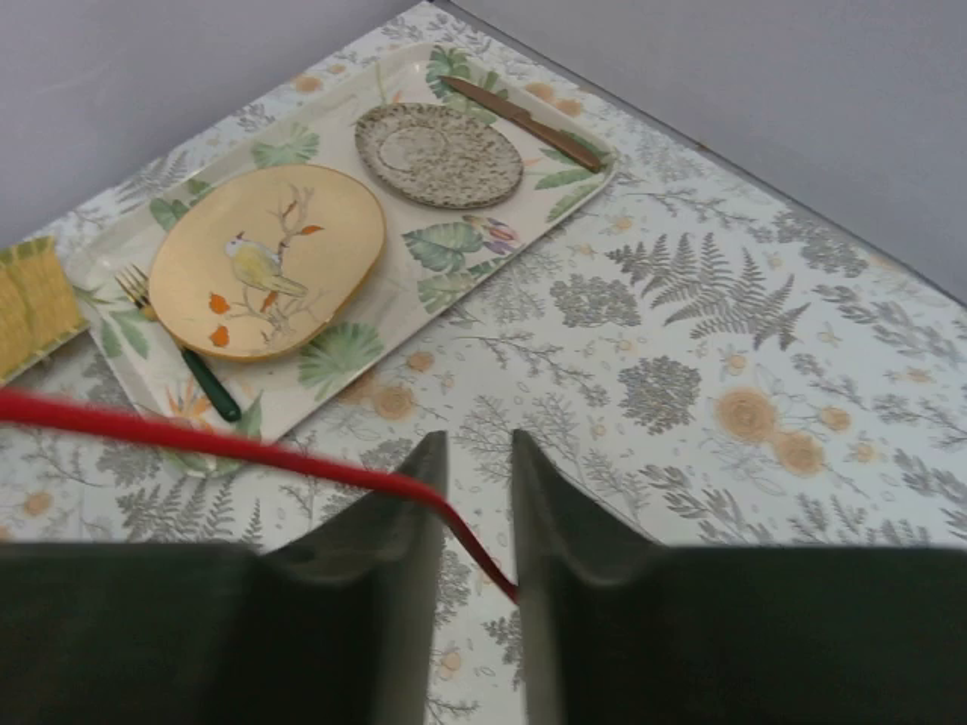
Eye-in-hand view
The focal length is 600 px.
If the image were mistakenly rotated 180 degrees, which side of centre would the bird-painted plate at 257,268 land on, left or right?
right
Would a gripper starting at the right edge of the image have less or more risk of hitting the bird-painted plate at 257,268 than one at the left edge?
less
